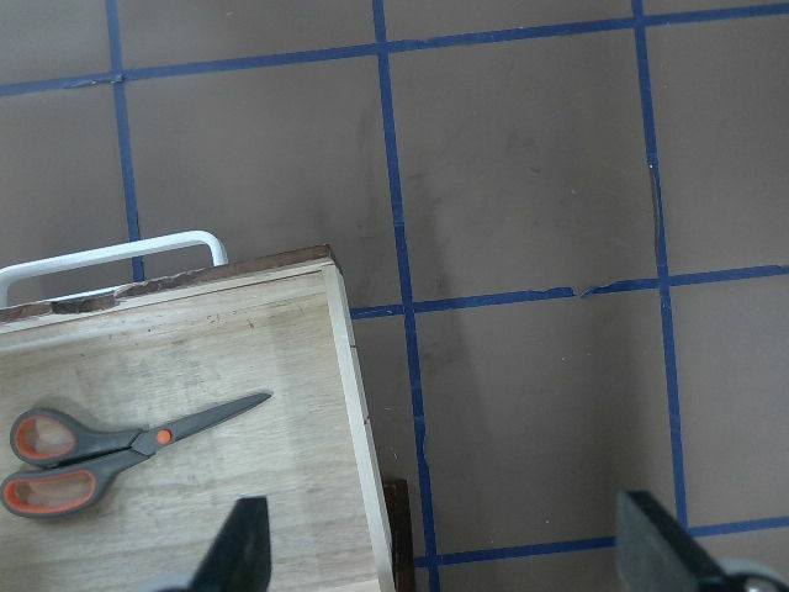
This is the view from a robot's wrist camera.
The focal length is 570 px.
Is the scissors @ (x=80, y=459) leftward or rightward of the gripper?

left

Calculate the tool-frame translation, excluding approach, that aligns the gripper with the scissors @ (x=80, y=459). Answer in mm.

left 239 / down 81

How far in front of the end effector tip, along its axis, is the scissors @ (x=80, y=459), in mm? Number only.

241

